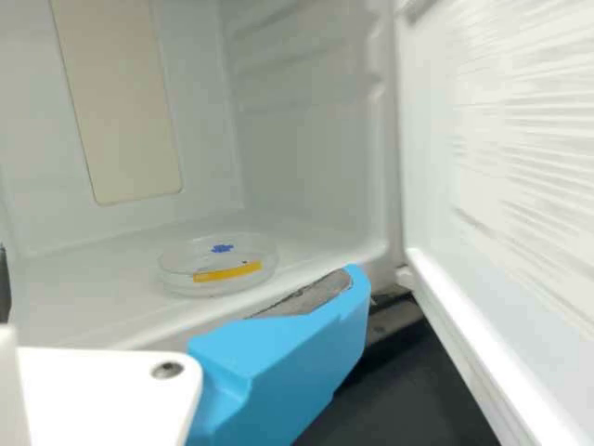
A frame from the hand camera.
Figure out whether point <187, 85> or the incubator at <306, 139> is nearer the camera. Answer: the incubator at <306, 139>
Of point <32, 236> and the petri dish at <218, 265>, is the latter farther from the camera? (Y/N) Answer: N
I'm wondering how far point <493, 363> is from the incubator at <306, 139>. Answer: 0.287 metres
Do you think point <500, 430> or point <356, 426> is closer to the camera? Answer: point <500, 430>
